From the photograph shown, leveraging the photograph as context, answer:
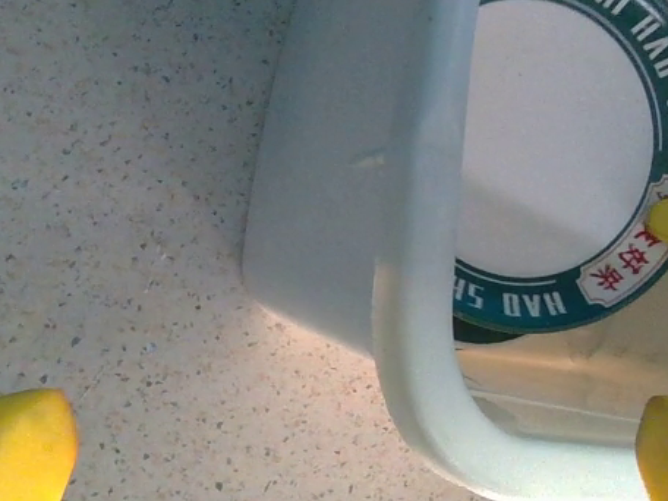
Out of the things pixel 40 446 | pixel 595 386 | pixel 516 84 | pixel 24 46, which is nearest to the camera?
pixel 40 446

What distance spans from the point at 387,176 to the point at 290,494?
22.5 centimetres

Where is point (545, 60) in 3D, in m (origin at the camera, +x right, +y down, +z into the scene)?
(0.099, -0.089, 0.260)

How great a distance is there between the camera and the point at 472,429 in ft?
0.393

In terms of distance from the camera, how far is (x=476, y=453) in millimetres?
120

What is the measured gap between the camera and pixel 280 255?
0.225 metres

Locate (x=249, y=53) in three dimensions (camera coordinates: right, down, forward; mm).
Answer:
(-42, -99, 281)

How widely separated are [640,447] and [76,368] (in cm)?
22.3

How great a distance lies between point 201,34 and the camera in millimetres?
270

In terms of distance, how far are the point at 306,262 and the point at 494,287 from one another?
0.366ft

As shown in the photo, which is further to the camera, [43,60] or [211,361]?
[211,361]

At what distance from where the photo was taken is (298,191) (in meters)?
0.213

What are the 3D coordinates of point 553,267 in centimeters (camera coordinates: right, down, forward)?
(10.6, 0.8, 27.4)

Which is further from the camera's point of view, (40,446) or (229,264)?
(229,264)

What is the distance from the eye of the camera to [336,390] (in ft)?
1.002

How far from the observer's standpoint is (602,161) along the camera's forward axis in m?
0.272

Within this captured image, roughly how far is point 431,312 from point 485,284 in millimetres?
162

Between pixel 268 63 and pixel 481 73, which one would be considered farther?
pixel 268 63

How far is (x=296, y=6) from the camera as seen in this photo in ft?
0.929

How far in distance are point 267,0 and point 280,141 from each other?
0.292 feet

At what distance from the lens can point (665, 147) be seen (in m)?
0.275

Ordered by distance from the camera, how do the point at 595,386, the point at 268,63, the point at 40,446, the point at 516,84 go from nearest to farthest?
the point at 40,446 < the point at 516,84 < the point at 268,63 < the point at 595,386
